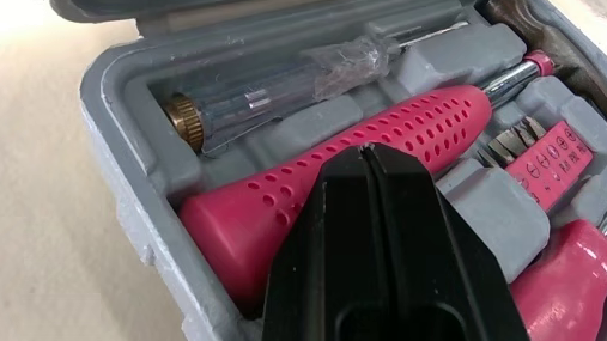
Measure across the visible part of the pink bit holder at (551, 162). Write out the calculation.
Real size ≈ 1.7 cm
Endpoints: (533, 143), (572, 185)
Size in pixels = sqrt((572 - 533)^2 + (185 - 143)^2) = 57 px
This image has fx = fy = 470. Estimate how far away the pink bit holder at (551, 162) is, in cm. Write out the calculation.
Distance = focal length * real size / size in pixels = 470 * 1.7 / 57 = 14.0 cm
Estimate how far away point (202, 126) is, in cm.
11.0
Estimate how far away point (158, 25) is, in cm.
11.2
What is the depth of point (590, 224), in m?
0.125
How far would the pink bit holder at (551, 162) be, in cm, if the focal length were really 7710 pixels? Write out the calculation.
Distance = focal length * real size / size in pixels = 7710 * 1.7 / 57 = 229.9 cm
